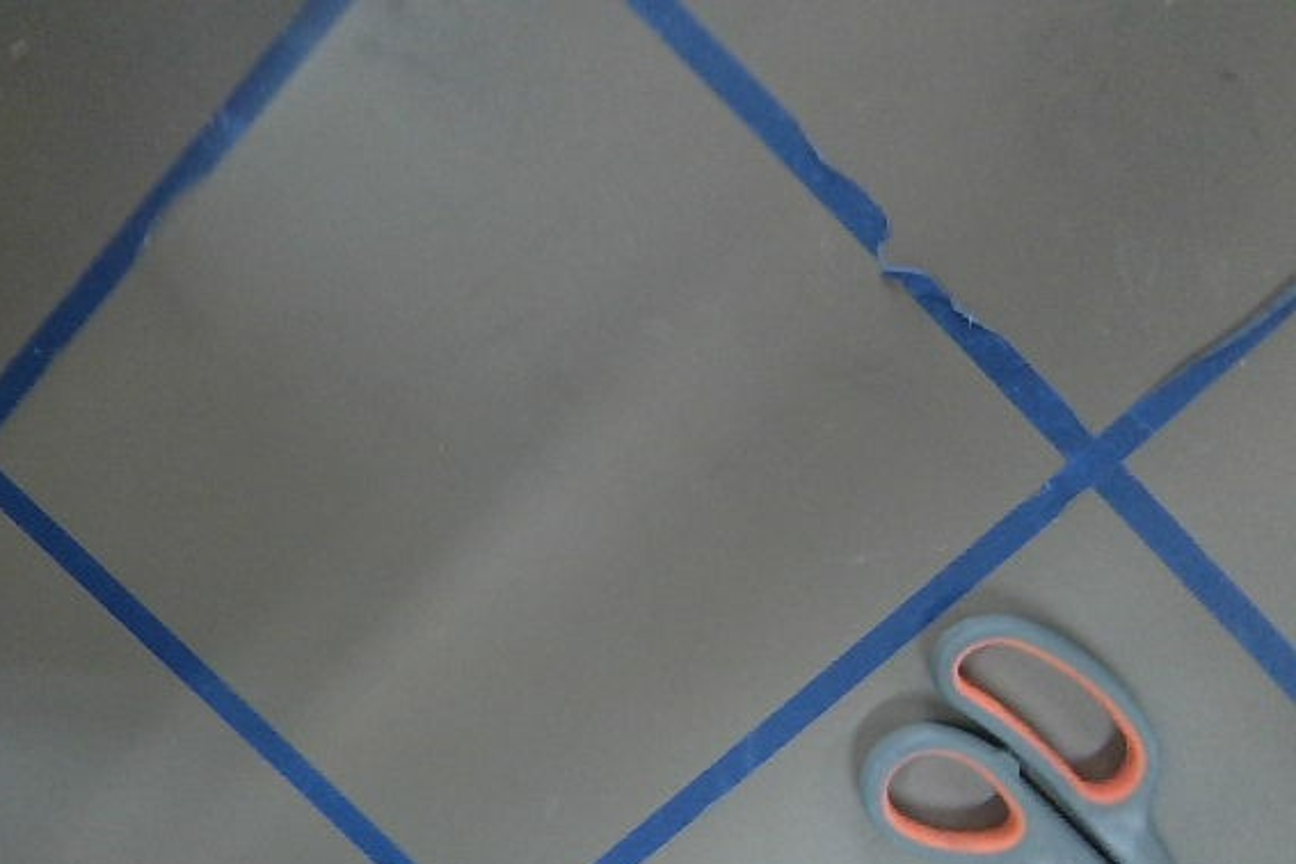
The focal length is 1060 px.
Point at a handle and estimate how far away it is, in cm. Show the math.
Pixel: (1109, 805)
Edge pixels: (1043, 787), (1132, 698)
Size in pixels = √((1132 - 1043)² + (787 - 698)²) = 126 px
True size ≈ 3.5 cm
Depth = focal length · true size / size in pixels = 1060 · 3.5 / 126 = 29.4 cm
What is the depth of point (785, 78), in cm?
27.9
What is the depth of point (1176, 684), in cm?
30.2
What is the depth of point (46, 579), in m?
0.337
